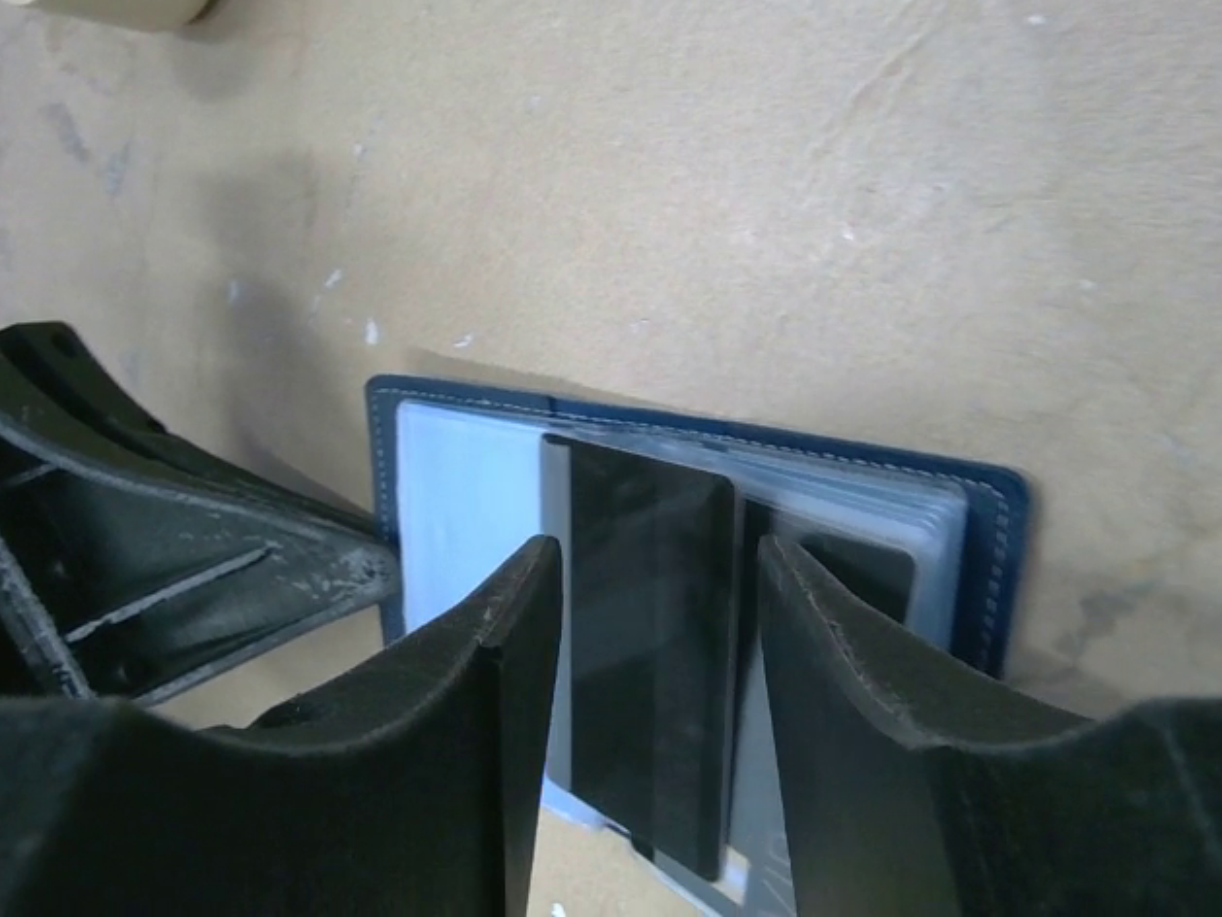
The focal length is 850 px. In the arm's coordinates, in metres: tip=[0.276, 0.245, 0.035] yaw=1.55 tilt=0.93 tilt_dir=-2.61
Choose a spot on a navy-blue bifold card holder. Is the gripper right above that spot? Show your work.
Navy-blue bifold card holder: at (661, 488)
Where the gripper would land: (690, 540)
Gap right in the image ≈ -0.006 m
Gap up in the image ≈ 0.009 m
Image right, in the arm's axes = (cos(yaw), sin(yaw)) = (cos(1.55), sin(1.55)) = (0.021, 1.000)
Image up, in the arm's axes = (-sin(yaw), cos(yaw)) = (-1.000, 0.021)
Move = gap right × image right + gap up × image up = -0.006 × (0.021, 1.000) + 0.009 × (-1.000, 0.021) = (-0.009, -0.006) m
New position = tip + move = (0.276, 0.245) + (-0.009, -0.006) = (0.267, 0.239) m
Distance to move = √((-0.009)² + (-0.006)²) = 0.011 m
Lined up (within 0.02 m)? 0.011 < 0.02, so yes
